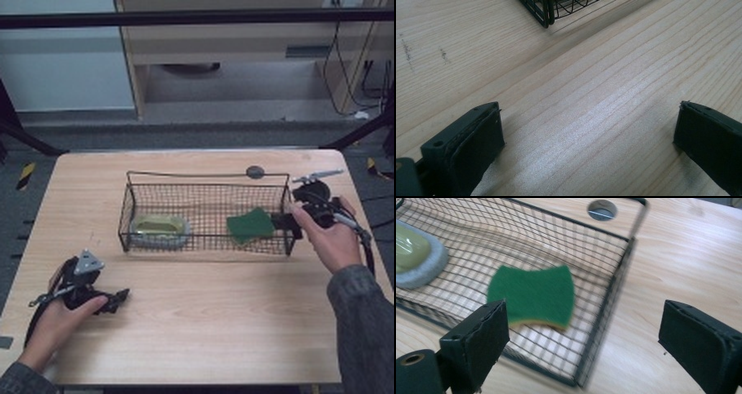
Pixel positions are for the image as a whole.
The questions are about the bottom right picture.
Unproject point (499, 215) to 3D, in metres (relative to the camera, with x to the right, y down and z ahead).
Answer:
(-0.109, -0.126, 0.278)

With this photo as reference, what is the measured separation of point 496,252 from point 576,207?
0.492ft

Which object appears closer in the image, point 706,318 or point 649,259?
point 706,318

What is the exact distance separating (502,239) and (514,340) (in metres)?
0.155

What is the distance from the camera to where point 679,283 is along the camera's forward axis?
239 millimetres

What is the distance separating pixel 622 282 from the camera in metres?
0.239

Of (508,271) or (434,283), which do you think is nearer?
(508,271)

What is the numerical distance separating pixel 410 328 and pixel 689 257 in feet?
1.252

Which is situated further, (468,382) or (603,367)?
(603,367)

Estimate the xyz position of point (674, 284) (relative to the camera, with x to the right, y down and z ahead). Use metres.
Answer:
(0.143, -0.016, 0.238)

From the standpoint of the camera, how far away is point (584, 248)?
257mm

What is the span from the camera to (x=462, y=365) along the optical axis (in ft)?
0.199

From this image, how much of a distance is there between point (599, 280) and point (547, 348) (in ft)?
0.365

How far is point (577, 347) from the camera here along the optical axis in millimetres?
205

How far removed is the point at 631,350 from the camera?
0.202m

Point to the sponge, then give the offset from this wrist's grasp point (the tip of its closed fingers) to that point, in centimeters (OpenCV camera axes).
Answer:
[533, 296], offset (-4.9, -0.6, 9.1)

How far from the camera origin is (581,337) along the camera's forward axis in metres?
0.209

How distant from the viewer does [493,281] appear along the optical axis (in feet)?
0.701
